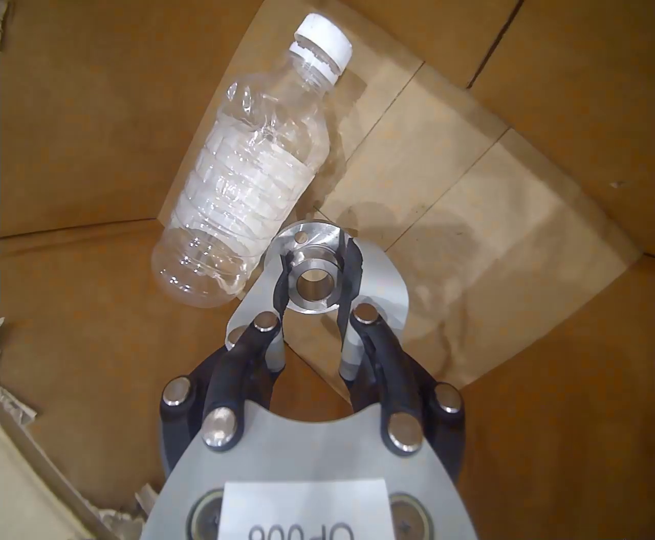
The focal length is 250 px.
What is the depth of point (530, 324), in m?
0.146
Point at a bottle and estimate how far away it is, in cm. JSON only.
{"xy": [245, 169], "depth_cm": 14.5}
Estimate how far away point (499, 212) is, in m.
0.136
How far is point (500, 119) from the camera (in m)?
0.124
